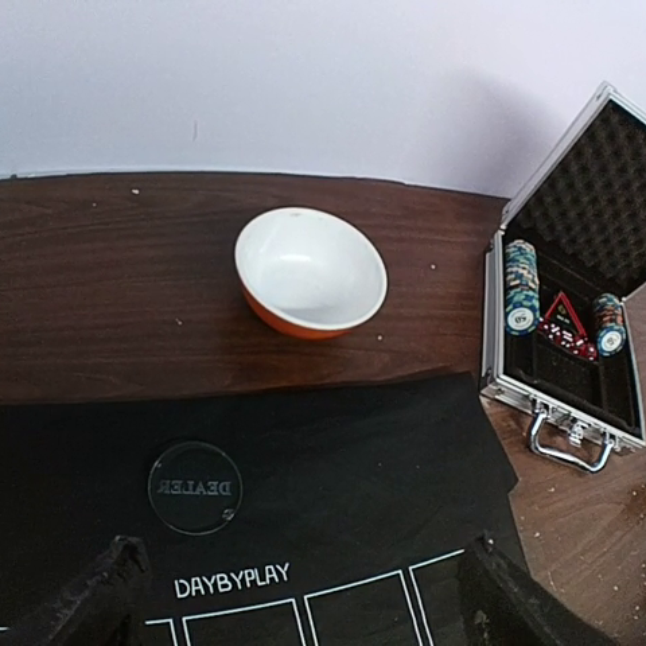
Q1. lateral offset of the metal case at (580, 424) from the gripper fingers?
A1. 25 centimeters to the right.

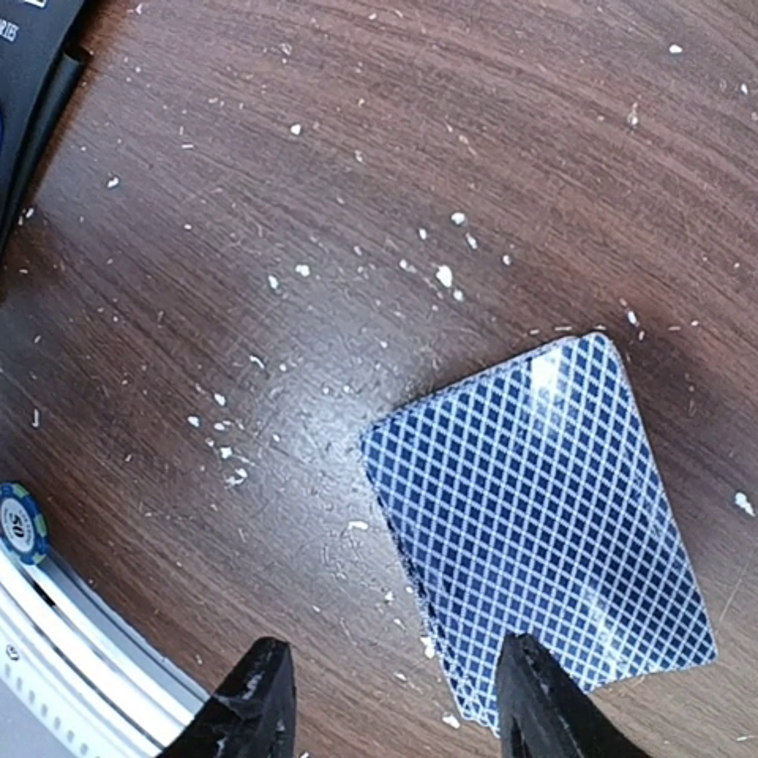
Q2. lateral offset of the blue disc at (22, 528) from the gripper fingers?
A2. 17 centimeters to the left.

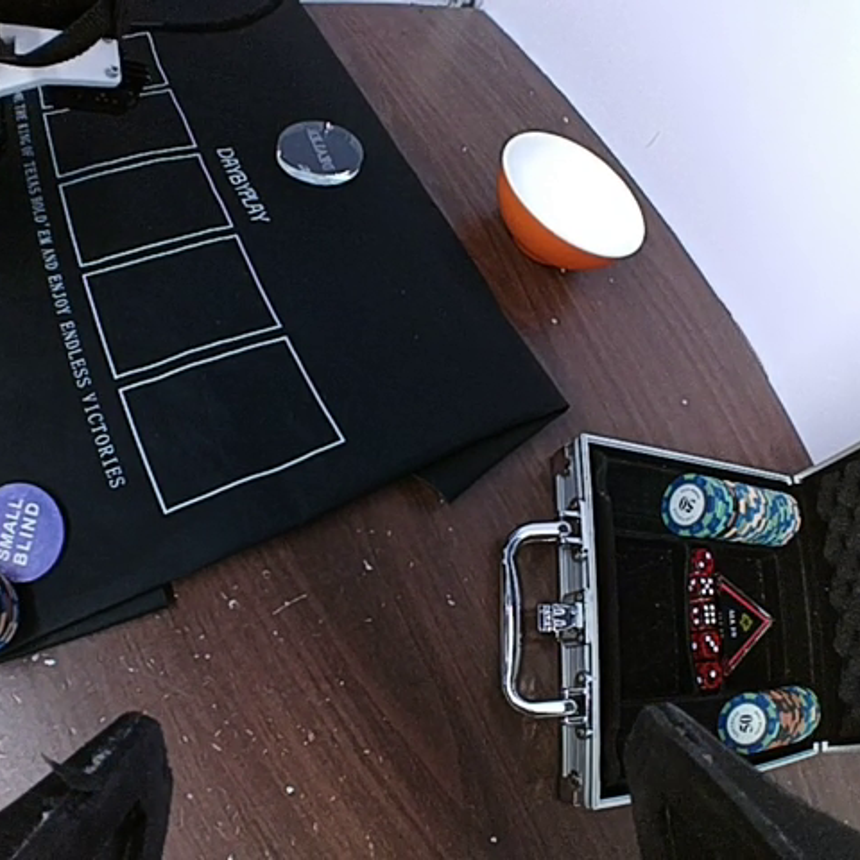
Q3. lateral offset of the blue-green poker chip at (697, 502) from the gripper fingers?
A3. 19 centimeters to the right.

